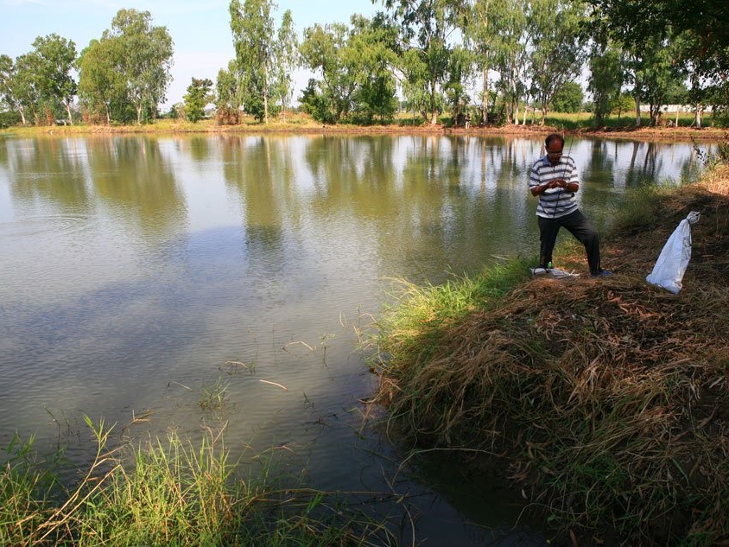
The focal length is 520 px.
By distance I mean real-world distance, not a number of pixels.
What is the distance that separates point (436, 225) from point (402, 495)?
7145 mm

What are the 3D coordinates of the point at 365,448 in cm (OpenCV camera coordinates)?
(1, 117, 348)

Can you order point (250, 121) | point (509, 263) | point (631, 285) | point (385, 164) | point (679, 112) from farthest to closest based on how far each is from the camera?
point (250, 121)
point (679, 112)
point (385, 164)
point (509, 263)
point (631, 285)

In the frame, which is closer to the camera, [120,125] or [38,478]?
[38,478]

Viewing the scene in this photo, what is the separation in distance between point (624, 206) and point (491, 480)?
30.9ft

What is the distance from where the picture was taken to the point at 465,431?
3459 millimetres

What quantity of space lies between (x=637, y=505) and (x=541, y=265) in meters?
2.92

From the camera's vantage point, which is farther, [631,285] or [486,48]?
[486,48]

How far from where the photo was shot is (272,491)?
3.01 meters

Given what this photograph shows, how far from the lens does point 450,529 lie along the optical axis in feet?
9.18

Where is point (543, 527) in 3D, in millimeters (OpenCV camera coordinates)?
(956, 1353, 2766)

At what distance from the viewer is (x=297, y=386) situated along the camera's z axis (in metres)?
4.28

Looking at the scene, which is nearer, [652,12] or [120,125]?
[652,12]

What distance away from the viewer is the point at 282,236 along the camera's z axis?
910cm

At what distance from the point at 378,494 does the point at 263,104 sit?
59641 mm

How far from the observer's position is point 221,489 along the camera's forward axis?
9.26 ft

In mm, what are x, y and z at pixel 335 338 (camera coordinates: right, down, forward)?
(-285, 638, 5122)

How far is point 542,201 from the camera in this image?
5.11 m

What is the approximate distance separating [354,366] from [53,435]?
2.31m

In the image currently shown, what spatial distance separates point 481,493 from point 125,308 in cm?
452

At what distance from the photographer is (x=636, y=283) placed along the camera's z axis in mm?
4079

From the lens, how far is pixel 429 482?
10.3ft

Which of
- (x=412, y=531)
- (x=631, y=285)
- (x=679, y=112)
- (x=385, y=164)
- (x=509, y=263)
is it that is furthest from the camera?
(x=679, y=112)
